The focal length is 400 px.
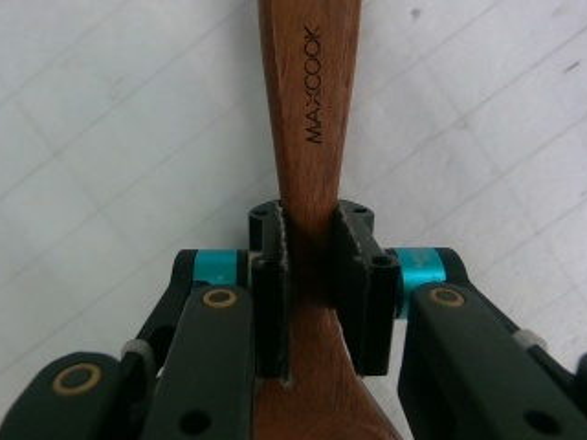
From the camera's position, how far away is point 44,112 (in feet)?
0.342

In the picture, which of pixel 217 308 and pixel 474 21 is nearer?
pixel 217 308

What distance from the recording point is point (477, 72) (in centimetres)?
11.0

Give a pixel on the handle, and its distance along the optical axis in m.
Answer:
(312, 101), 0.082 m

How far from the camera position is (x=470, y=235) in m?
0.116

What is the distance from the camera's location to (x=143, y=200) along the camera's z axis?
109 mm

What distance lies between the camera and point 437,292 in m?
0.069

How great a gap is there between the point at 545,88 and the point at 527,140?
0.046 feet

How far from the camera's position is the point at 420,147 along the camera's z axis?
0.112 metres

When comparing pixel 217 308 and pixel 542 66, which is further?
pixel 542 66

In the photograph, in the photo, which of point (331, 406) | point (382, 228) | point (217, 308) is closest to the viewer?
point (217, 308)

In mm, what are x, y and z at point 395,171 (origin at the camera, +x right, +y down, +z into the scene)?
(28, -13, 112)

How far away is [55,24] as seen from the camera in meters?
0.101

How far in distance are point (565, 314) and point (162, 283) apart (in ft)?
0.383

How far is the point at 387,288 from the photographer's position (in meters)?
0.070

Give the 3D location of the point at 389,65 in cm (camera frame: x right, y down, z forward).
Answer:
(2.5, -4.1, 10.8)

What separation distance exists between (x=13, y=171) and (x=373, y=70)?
10.3 cm

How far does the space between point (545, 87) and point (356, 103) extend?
0.168 ft
